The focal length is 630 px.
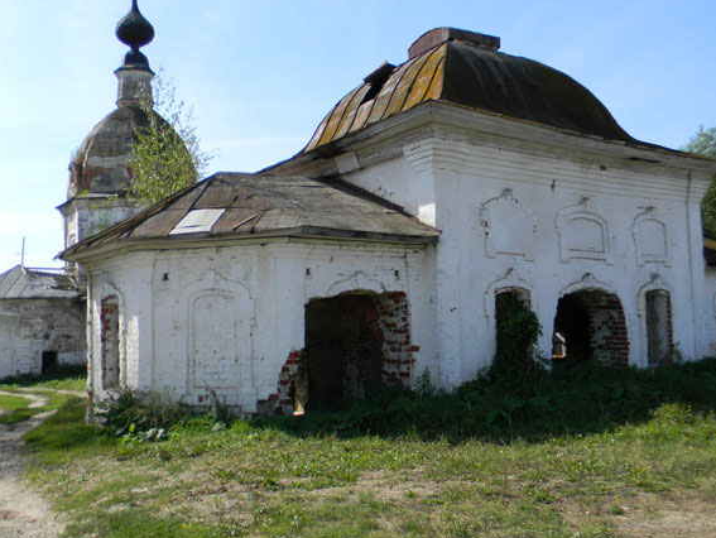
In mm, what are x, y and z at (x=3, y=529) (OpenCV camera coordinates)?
(-3198, 2348, 5591)

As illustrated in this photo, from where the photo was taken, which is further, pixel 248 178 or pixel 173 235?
pixel 248 178

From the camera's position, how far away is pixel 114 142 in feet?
78.0

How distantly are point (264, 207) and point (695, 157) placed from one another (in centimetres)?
980

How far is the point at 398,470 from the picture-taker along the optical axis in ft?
22.5

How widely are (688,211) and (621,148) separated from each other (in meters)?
3.06

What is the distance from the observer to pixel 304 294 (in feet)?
30.9

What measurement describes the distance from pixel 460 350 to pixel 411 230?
2.20 metres

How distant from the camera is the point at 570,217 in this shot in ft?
41.3

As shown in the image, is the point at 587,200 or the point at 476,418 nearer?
the point at 476,418

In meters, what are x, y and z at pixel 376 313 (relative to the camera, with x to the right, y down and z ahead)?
(0.32, 0.77, 10.97)

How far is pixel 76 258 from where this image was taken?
36.6 feet

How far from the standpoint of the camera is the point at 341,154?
12.8 meters

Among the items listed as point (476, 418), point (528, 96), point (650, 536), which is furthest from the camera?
point (528, 96)

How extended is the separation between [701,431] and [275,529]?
6.04 meters

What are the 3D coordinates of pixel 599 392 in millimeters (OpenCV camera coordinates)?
(3788, 1934, 10170)

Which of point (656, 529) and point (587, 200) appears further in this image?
point (587, 200)

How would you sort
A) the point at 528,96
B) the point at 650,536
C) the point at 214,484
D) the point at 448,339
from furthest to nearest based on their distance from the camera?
the point at 528,96 > the point at 448,339 > the point at 214,484 > the point at 650,536

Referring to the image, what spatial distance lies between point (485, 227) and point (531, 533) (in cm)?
712

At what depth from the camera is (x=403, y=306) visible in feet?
34.8

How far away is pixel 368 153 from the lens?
40.1ft

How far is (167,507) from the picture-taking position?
18.9 feet

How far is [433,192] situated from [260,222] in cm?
320
